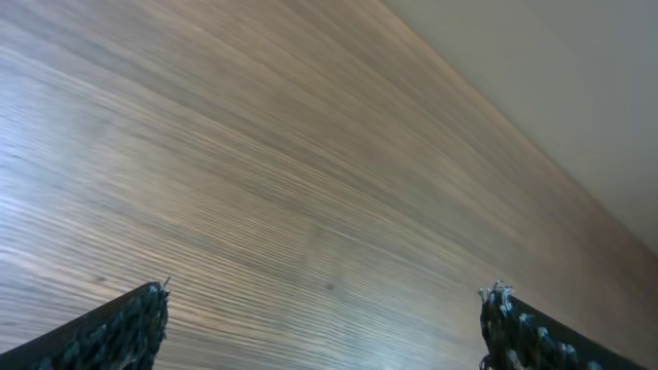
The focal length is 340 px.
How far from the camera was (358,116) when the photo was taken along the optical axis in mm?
334

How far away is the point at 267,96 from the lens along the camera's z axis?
28.2 cm

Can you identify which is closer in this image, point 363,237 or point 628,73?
point 363,237

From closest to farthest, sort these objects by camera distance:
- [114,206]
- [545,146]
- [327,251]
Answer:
[114,206] → [327,251] → [545,146]

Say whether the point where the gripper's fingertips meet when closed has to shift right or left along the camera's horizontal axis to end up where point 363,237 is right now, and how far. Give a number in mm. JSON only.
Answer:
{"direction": "right", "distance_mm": 31}

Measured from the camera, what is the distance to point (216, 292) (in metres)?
0.22

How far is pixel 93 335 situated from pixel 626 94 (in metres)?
0.57

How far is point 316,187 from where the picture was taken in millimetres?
287

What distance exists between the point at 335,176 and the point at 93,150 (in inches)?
7.11

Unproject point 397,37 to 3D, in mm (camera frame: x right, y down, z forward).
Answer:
(80, -178, 399)

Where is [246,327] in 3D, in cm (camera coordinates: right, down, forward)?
(-5.8, 9.8, 23.0)

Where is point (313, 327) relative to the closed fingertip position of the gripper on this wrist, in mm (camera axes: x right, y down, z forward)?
(-13, 76, 162)

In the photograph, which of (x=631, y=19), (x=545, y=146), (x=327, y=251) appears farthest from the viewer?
(x=545, y=146)

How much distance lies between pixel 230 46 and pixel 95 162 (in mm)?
137

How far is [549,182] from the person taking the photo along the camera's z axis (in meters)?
0.54

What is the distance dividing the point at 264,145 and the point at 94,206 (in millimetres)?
122

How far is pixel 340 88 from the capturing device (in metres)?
0.33

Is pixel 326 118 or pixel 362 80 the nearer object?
pixel 326 118

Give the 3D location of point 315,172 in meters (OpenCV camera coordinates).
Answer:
(-0.013, -0.012, 0.291)

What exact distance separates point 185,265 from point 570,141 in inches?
22.59

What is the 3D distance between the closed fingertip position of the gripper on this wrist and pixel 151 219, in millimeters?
164

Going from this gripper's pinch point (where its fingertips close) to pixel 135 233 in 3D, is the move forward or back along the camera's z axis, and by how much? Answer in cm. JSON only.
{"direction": "forward", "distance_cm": 11.1}

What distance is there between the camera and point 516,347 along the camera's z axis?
81 millimetres

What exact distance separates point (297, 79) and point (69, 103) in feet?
0.56

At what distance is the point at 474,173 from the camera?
0.42 m

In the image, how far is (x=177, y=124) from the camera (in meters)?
0.23
